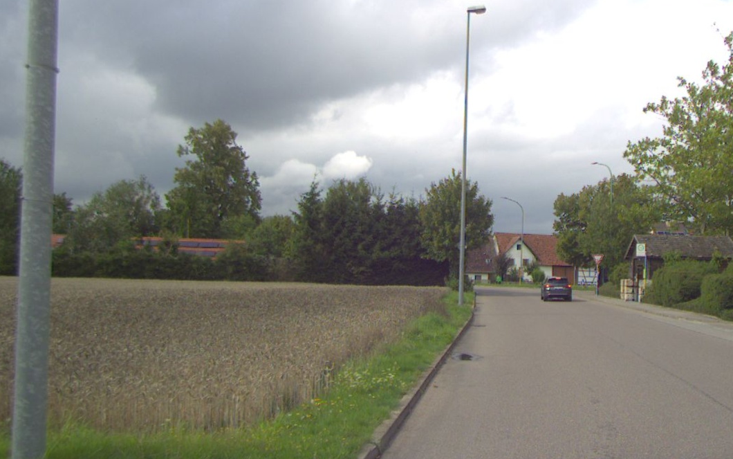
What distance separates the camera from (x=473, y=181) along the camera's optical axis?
5638 centimetres

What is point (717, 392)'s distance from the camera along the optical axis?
8546 millimetres

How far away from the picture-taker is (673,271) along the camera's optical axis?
29.4 meters

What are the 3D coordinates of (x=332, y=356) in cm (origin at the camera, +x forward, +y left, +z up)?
(1101, 53, -198)

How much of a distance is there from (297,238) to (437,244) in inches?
452

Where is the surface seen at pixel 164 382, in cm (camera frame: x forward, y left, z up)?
(792, 227, -167)

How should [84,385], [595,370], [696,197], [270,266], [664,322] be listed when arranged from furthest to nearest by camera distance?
1. [270,266]
2. [696,197]
3. [664,322]
4. [595,370]
5. [84,385]

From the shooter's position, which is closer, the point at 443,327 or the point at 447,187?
the point at 443,327

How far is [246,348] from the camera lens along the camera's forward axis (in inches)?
404

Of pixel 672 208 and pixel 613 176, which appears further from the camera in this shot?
pixel 613 176

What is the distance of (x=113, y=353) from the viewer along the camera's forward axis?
29.6 ft

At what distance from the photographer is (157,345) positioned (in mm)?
9478

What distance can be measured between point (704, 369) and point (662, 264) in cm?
2321

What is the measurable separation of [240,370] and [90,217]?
5883 centimetres

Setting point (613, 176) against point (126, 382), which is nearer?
point (126, 382)

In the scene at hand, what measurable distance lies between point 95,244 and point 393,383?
186 feet

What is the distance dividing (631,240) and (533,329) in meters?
24.7

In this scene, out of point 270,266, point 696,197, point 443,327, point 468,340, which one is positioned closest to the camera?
point 468,340

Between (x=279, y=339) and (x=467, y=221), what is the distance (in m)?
41.8

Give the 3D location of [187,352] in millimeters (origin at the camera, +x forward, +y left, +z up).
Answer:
(9371, 2385, -1596)

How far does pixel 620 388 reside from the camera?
8888 millimetres

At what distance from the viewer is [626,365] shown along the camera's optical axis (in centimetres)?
1101

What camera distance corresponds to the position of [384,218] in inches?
2311
